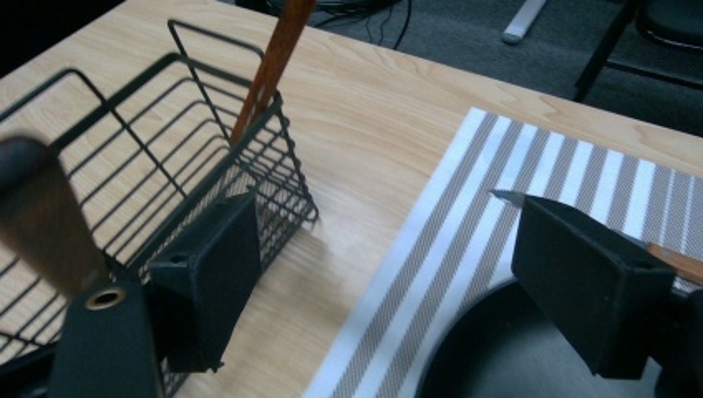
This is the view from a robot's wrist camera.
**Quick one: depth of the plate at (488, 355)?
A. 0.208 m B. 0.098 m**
A.

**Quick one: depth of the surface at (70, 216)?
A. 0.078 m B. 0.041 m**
A.

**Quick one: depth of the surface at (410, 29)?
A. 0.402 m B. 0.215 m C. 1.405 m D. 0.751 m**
C.

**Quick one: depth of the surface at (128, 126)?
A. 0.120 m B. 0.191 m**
B.

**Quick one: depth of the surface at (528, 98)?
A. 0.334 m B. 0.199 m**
A.

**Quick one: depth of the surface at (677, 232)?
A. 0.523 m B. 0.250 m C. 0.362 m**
B.

